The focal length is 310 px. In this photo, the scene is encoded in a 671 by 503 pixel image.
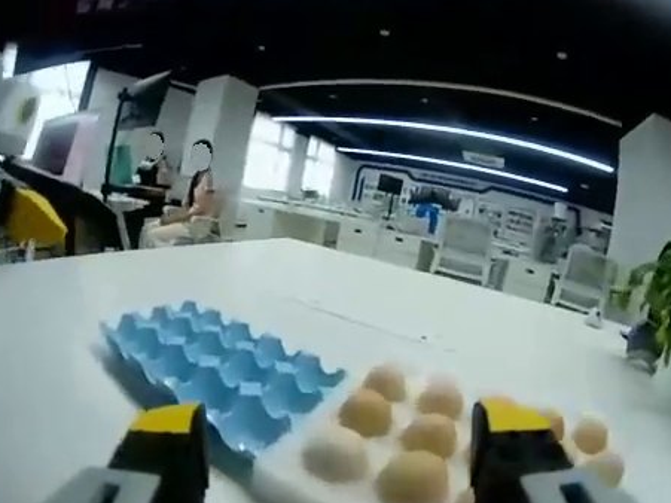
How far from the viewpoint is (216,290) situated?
1.729 ft

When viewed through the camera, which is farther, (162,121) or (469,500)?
(162,121)

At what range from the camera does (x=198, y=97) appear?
4051 mm

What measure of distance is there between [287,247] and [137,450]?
1.022 meters

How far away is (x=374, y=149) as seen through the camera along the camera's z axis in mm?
5516

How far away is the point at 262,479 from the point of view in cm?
15.0

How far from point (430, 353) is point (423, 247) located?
233.7cm

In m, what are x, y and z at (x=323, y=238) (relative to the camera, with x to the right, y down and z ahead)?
(-0.154, -0.164, 4.063)

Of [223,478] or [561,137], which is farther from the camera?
[561,137]

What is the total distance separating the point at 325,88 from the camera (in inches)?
170.91

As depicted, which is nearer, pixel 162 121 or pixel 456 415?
pixel 456 415

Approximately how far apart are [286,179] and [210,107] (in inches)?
76.37

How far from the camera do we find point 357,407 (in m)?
0.212

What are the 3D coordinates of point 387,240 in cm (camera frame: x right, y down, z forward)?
(46.0, -9.9, 274.2)

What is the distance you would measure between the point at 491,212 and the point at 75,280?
585.5 centimetres

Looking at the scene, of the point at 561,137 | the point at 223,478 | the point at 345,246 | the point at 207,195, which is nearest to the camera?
the point at 223,478

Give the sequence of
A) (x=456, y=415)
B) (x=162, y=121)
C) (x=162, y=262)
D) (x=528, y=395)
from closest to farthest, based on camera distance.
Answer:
(x=456, y=415)
(x=528, y=395)
(x=162, y=262)
(x=162, y=121)

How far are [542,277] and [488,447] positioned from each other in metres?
2.649

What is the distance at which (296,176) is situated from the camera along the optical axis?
547.0 cm

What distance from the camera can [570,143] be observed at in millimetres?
3544

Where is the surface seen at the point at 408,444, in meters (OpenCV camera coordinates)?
(0.051, 0.136, 0.187)

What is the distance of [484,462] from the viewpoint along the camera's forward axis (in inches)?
2.54

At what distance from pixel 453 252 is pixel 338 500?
2.528 m
